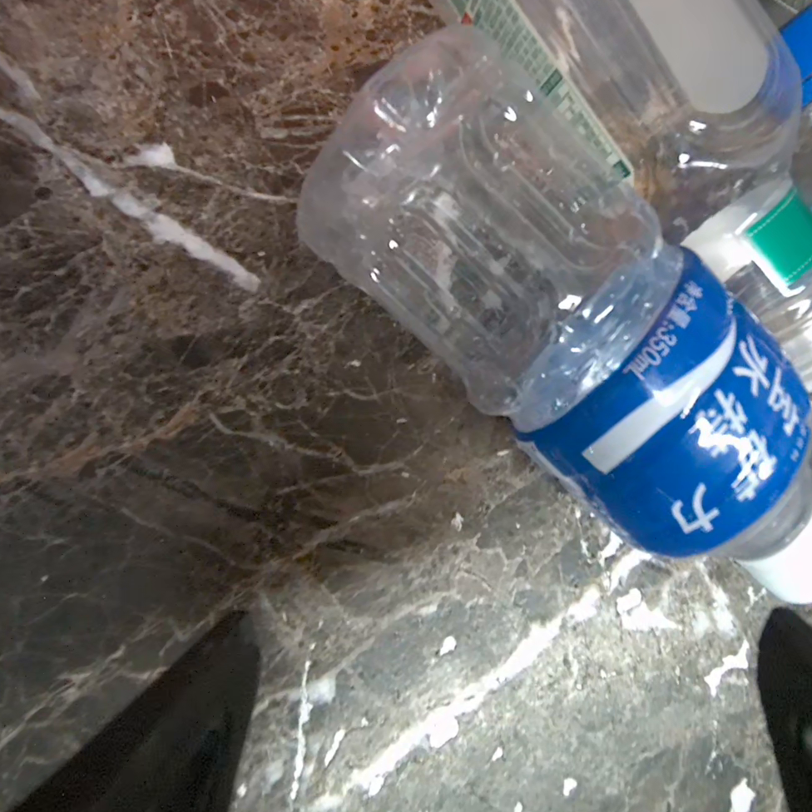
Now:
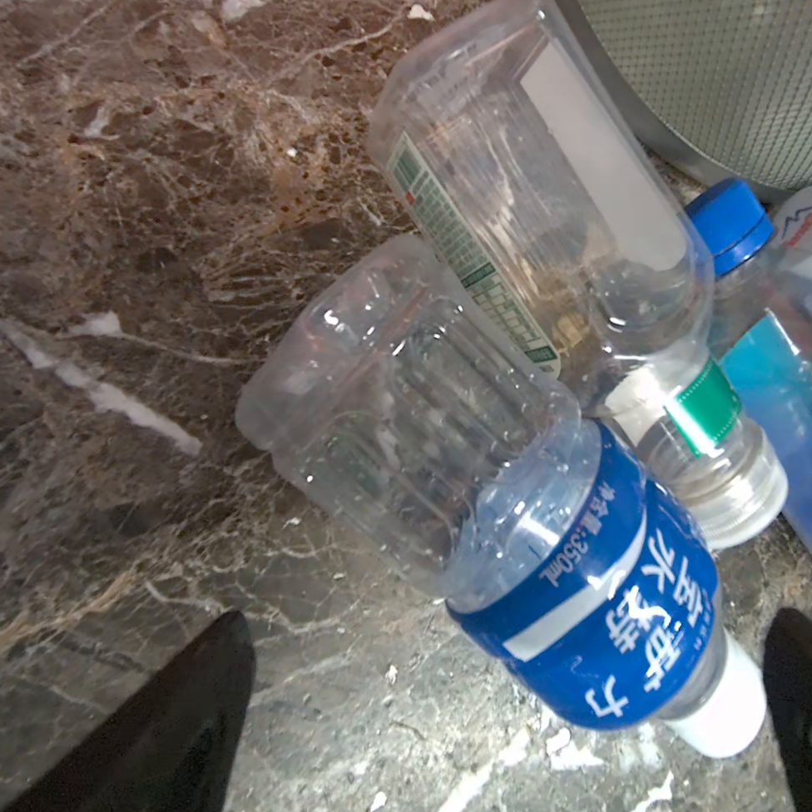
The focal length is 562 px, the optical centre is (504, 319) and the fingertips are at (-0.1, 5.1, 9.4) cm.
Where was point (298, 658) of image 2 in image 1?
[363, 499]
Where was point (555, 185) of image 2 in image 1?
out of view
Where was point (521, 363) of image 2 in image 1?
[596, 163]
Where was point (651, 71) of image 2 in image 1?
out of view
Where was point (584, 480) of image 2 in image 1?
[668, 281]
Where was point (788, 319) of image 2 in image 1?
out of view
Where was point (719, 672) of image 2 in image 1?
[805, 517]
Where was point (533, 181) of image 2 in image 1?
out of view
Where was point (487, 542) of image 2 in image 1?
[562, 340]
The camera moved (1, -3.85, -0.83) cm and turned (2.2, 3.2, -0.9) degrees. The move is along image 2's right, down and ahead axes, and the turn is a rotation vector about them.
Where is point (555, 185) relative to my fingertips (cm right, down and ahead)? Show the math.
Match in image 1: out of view, so can't triangulate
Depth ≈ 15.1 cm
Right of the camera ≈ 1.4 cm
Down from the camera ≈ -3.4 cm
From the fingertips = (right, down, depth) - fingertips = (1.4, -3.4, 15.1) - (-0.1, 5.1, 9.4) = (1.5, -8.5, 5.7) cm
Between the fingers? no
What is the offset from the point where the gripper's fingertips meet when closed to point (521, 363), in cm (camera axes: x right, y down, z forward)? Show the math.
Match in image 1: (596, 163)
Lens distortion: small
Corrected for the turn = (596, 163) rotated by (-2.2, -3.2, 0.9) degrees = (566, 188)
Parallax in y = 188 - 363 = -175 px
Pixels from centre = 188 - 319 = -131 px
Depth = (focal length · move down - pixels from centre · move ahead) / parallax = (562 · (-3.85) - (-131) · (-0.83)) / (-175) = (-2163.7 - 108.73) / (-175) = -2272.43 / (-175) = 13.0 cm
Right of the camera = (x - centre x) · depth / focal length = (521 - 504) · 13.0 / 562 = 0.4 cm
Down from the camera = (y - centre y) · depth / focal length = (363 - 319) · 13.0 / 562 = 1.0 cm
From the fingertips = (right, down, depth) - fingertips = (0.4, 1.0, 13.0) - (-0.1, 5.1, 9.4) = (0.5, -4.1, 3.6) cm
Between the fingers? no
